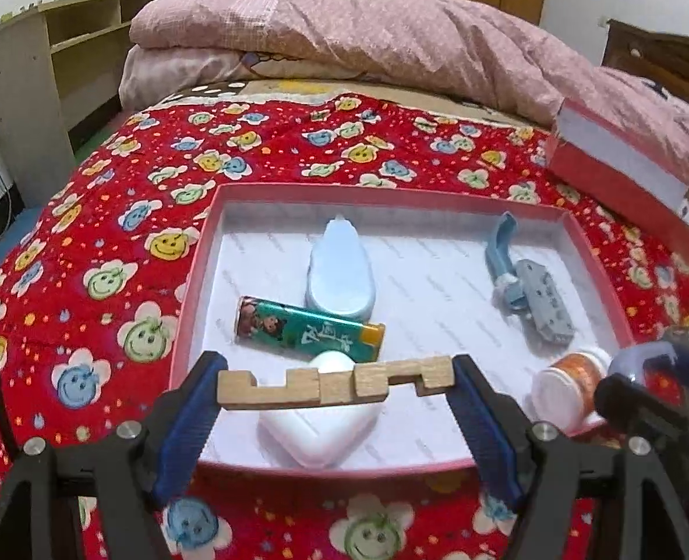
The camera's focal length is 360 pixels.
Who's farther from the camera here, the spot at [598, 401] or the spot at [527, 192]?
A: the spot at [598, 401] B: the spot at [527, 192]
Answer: B: the spot at [527, 192]
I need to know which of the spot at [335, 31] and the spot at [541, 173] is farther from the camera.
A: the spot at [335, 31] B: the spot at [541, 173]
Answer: A: the spot at [335, 31]
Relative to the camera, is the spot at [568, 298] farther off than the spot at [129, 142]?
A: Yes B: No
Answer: B: No
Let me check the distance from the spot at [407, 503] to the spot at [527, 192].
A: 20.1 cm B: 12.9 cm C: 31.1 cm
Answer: C: 31.1 cm
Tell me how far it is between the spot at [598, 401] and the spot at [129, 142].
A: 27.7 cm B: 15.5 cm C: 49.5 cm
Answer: C: 49.5 cm
